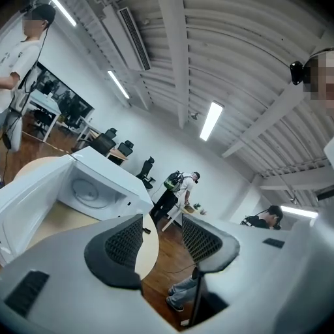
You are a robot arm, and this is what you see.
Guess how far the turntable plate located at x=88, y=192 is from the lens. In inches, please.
19.7 in
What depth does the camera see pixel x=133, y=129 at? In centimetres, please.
366.7 cm
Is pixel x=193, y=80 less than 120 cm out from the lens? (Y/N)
N
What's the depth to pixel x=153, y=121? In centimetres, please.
360.2 cm
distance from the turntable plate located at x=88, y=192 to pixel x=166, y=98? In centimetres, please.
340.7 cm
